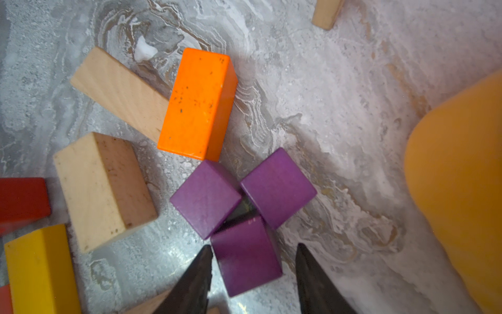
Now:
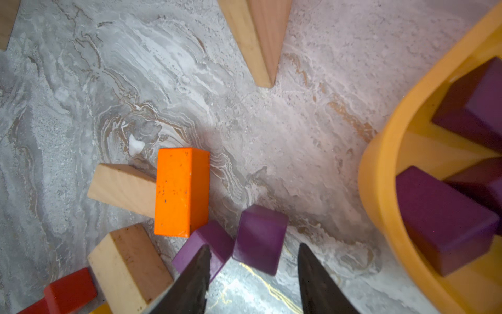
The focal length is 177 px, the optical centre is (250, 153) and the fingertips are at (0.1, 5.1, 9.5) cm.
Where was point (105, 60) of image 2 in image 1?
out of view
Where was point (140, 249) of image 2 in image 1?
[126, 167]
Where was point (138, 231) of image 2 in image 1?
[126, 148]
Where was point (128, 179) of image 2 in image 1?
[130, 80]
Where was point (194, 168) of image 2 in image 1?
[226, 82]
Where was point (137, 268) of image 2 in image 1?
[120, 185]
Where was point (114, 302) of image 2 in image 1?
[79, 217]
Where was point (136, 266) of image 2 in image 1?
[119, 183]
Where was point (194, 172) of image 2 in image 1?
[224, 87]
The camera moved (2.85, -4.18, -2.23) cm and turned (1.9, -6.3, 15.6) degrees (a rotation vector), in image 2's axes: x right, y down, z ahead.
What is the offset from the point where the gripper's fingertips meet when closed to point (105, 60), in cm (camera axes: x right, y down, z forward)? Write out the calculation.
In image 1: out of view, so can't triangulate
Depth by eye ~ 19.8 cm
Right of the camera ~ -16.3 cm
Down from the camera ~ -9.8 cm
Offset = (right, down, depth) - fingertips = (-16.3, -9.8, 19.8) - (0.1, 5.1, 9.5) = (-16.4, -14.9, 10.3) cm
If I closed now, would that point be between the fingertips? no
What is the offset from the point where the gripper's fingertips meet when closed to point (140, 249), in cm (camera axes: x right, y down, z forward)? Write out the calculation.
In image 1: (126, 167)
Lens distortion: small, but non-square pixels can throw off triangulation
Depth by eye ~ 14.6 cm
Right of the camera ~ -9.2 cm
Down from the camera ~ 7.4 cm
Offset = (right, down, depth) - fingertips = (-9.2, 7.4, 14.6) - (0.1, 5.1, 9.5) = (-9.3, 2.3, 5.1) cm
If I closed now, would that point be between the fingertips? no
